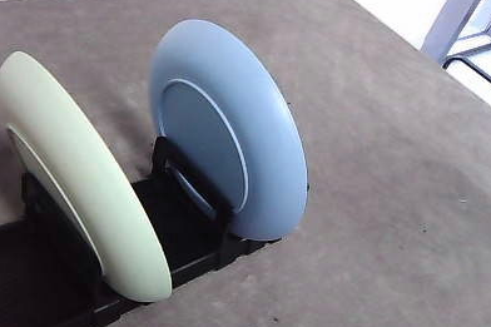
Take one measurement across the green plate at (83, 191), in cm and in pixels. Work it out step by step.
Physical span ≈ 18.0 cm
Edges: (2, 65), (164, 296)
Span in the image = sqrt((164 - 2)^2 + (296 - 65)^2) = 282 px
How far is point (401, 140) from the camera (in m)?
0.79
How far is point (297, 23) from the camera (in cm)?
94.0
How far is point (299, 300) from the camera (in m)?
0.54
